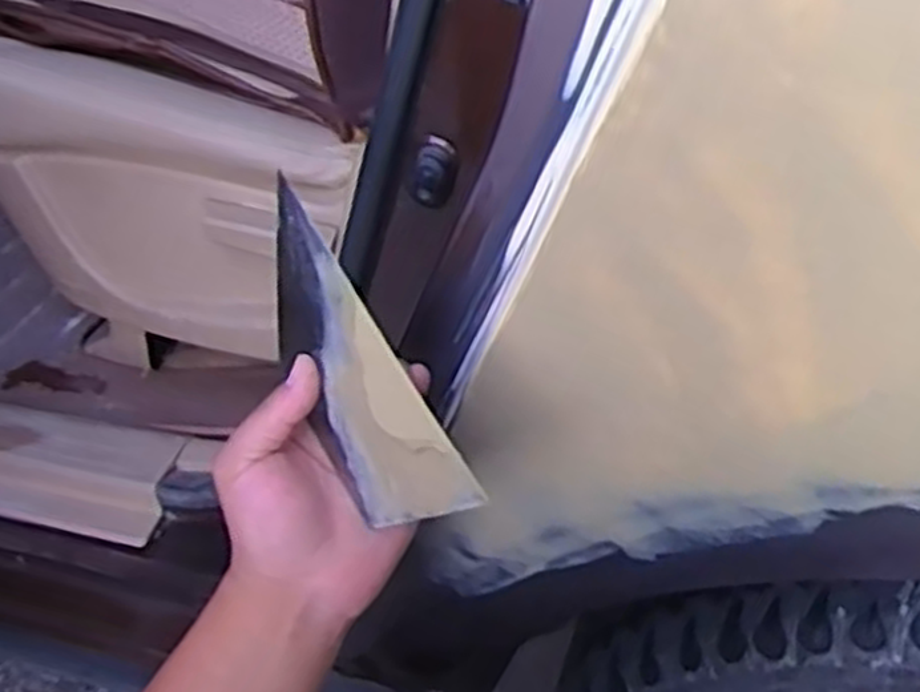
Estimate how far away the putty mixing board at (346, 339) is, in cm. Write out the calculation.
Edge pixels: (277, 174), (485, 502)
Actual span ≈ 18.0 cm
Span in the image = sqrt((485 - 277)^2 + (502 - 174)^2) = 388 px
Focal length ≈ 980 px
Distance from the camera = focal length * actual span / span in the image = 980 * 18.0 / 388 = 45.5 cm
